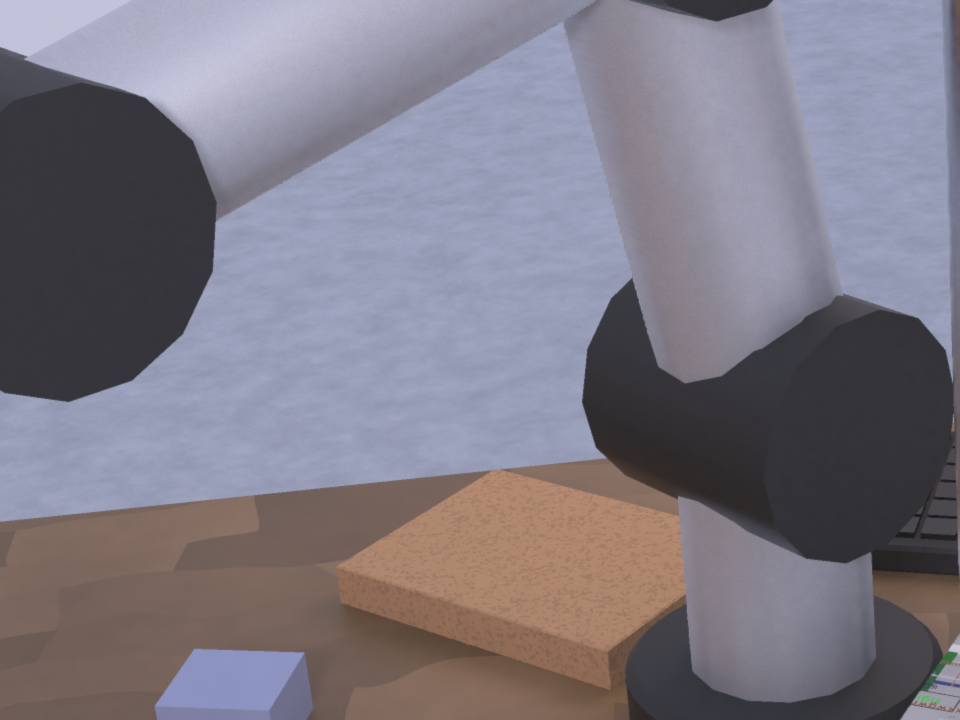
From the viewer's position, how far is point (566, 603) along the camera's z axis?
40.77 inches

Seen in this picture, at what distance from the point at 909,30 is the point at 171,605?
4012 millimetres

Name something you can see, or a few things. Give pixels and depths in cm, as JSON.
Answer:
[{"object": "block", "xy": [238, 687], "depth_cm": 98.3}]

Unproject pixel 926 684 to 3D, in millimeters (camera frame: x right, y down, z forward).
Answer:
(165, 120, 852)

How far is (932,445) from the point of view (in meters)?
0.884

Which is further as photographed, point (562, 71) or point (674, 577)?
point (562, 71)

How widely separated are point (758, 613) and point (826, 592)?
2.7 cm

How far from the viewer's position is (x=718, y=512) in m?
0.886

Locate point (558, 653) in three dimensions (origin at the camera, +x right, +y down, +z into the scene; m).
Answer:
(0.035, 0.129, 1.014)

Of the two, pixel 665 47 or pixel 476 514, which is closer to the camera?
pixel 665 47

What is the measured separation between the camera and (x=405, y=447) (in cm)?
319.9

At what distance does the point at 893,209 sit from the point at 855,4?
138.4cm

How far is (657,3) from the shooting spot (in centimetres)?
75.5

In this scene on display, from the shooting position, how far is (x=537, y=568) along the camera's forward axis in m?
1.070

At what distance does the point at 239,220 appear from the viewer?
4.201 m

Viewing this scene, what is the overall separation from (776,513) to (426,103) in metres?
3.988

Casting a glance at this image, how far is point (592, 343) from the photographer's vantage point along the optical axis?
0.910m

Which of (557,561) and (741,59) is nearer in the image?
(741,59)
